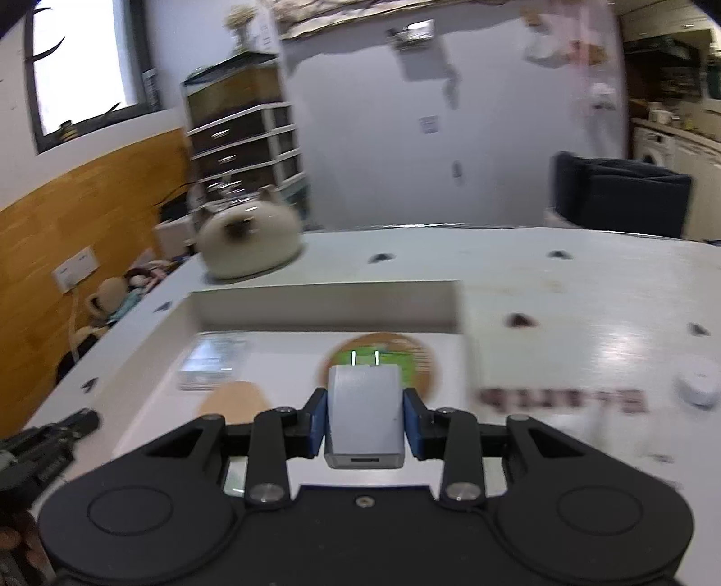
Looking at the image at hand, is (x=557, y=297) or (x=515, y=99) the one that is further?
(x=515, y=99)

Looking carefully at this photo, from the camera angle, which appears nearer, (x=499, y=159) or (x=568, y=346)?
(x=568, y=346)

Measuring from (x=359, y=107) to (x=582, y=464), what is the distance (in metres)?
1.173

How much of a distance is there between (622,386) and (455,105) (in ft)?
3.234

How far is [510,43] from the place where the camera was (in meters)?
0.707

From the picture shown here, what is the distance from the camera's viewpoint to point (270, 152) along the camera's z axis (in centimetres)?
93.0

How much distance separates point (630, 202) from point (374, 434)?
0.731 meters

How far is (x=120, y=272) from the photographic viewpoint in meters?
0.966

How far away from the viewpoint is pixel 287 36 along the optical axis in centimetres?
81.5

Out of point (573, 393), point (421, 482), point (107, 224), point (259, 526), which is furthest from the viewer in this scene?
point (107, 224)

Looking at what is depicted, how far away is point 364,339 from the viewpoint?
0.315 meters

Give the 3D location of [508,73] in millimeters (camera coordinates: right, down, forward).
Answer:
(432, -736, 774)

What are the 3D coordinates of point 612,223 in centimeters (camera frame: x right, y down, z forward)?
(51.6, -18.8, 55.5)

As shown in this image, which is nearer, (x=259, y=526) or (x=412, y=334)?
(x=259, y=526)

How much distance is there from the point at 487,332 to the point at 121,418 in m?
0.379

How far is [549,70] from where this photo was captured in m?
0.720

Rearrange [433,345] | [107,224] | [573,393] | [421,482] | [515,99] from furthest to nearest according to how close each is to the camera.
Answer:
[107,224], [515,99], [433,345], [573,393], [421,482]

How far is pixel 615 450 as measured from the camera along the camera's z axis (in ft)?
0.591

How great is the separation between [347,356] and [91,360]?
416 millimetres

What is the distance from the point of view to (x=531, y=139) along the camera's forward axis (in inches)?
34.58

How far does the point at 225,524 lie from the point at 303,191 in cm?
122.9

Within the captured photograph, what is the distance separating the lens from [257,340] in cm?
35.6

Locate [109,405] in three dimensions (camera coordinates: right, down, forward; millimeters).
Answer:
(-254, 91, 247)
